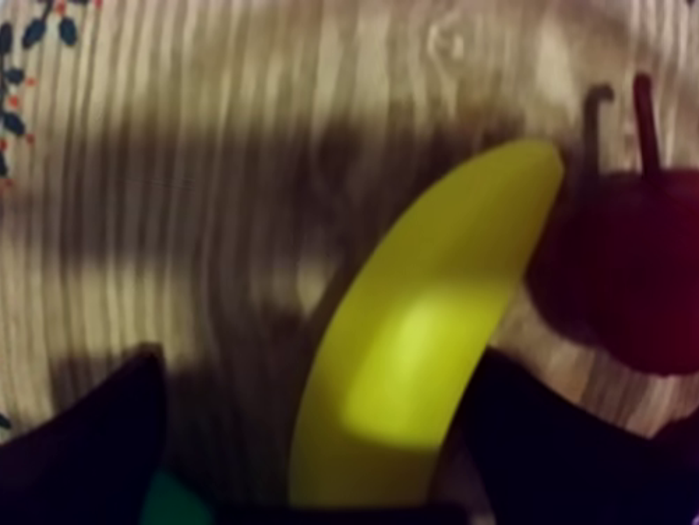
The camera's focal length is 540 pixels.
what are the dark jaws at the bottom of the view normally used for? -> gripping and picking things up
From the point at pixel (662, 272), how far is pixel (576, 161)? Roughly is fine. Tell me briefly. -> Estimated: 47mm.
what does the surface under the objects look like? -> wood grain with streaky lines
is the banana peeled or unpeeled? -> unpeeled
